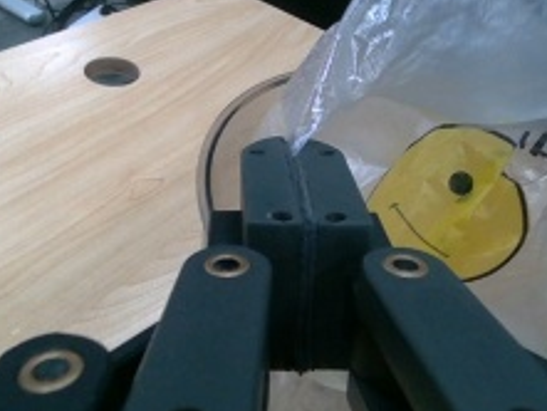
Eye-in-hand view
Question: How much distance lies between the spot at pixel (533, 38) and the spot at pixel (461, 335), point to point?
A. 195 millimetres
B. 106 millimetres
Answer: B. 106 millimetres

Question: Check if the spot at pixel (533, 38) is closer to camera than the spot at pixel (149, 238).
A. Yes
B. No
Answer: A. Yes

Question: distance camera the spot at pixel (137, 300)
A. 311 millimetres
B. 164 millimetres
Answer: A. 311 millimetres

